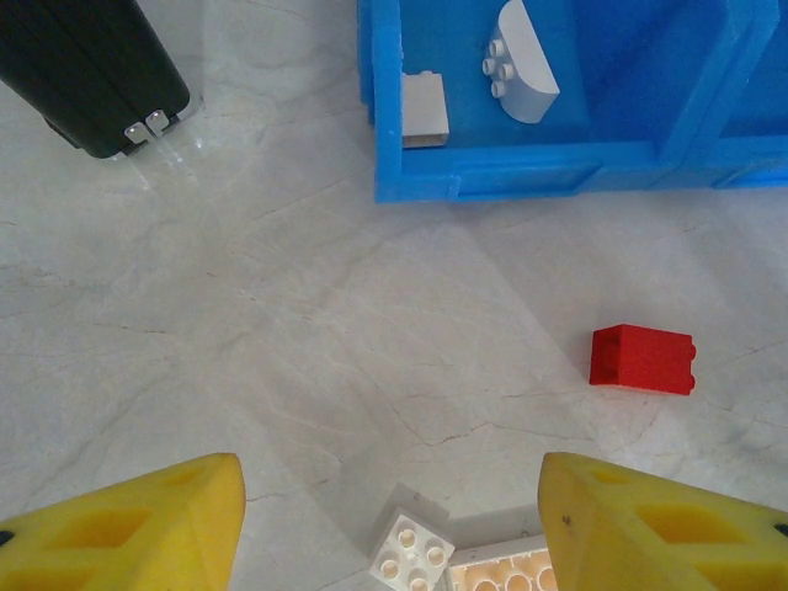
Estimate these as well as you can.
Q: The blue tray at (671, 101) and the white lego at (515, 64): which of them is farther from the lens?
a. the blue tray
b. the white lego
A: b. the white lego
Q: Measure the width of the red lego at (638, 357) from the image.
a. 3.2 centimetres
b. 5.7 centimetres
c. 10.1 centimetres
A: a. 3.2 centimetres
